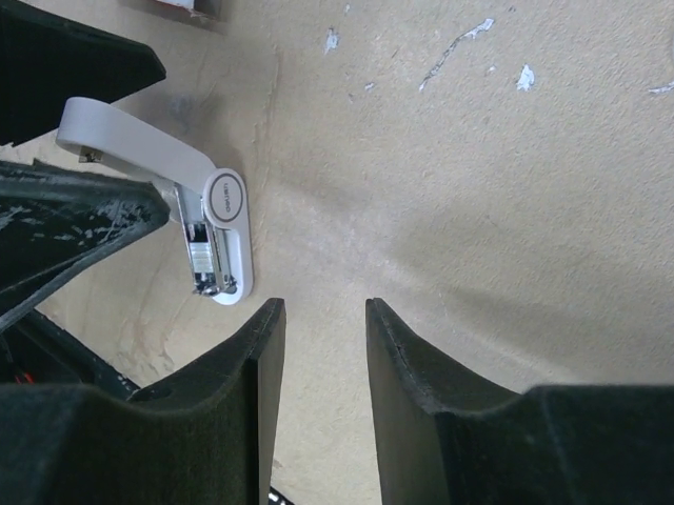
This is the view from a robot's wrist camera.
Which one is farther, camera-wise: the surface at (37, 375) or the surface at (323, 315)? The surface at (37, 375).
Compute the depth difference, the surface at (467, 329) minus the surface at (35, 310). -157 mm.
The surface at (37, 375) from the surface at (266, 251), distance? 236 mm.
